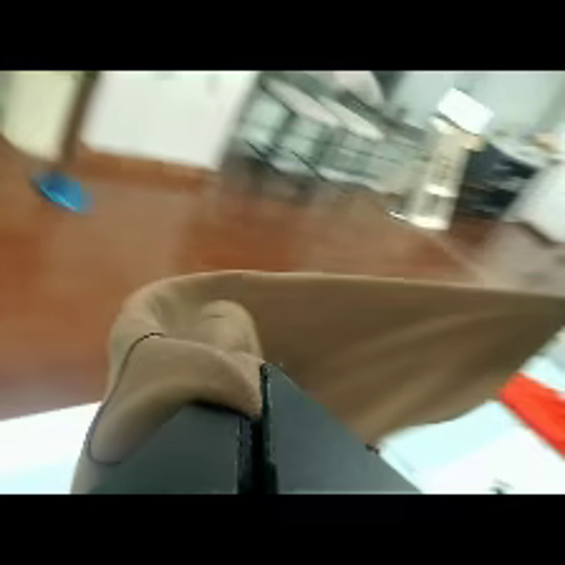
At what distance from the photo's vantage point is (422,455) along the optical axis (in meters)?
1.092

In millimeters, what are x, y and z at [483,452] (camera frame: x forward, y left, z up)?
(1189, -431, -315)

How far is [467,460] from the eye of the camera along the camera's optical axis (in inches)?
45.03

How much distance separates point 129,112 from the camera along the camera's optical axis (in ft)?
8.726

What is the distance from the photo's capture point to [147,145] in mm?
2831

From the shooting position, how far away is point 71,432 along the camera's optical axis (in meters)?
0.801

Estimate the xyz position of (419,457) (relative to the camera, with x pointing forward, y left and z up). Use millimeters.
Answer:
(1084, -280, -297)

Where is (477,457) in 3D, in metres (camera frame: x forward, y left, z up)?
(1.166, -0.413, -0.319)

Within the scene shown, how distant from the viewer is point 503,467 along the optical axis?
1.179 m

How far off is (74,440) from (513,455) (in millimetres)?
884

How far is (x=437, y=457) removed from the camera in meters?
1.106

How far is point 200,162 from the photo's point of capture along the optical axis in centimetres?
305.4

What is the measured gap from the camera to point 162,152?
2.901m
